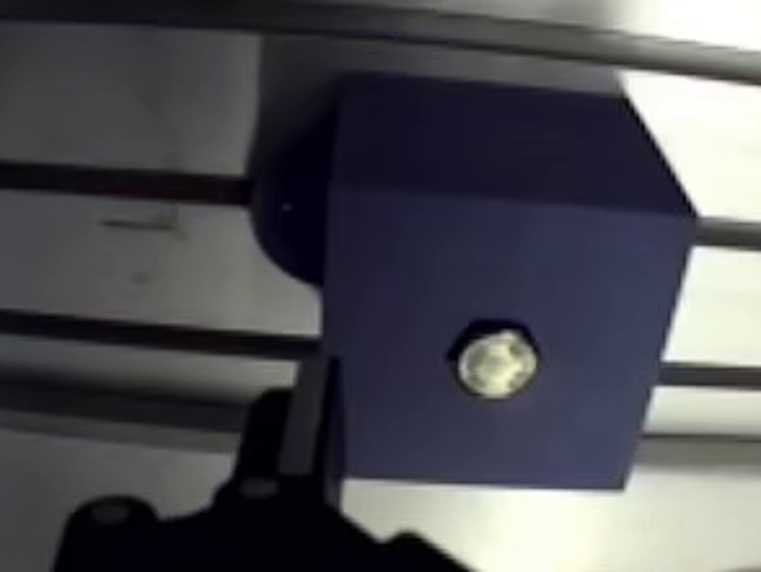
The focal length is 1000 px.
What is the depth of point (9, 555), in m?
0.33
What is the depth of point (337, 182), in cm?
19.4
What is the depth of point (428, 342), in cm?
20.9
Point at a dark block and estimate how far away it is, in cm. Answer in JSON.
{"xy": [511, 218], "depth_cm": 19.5}
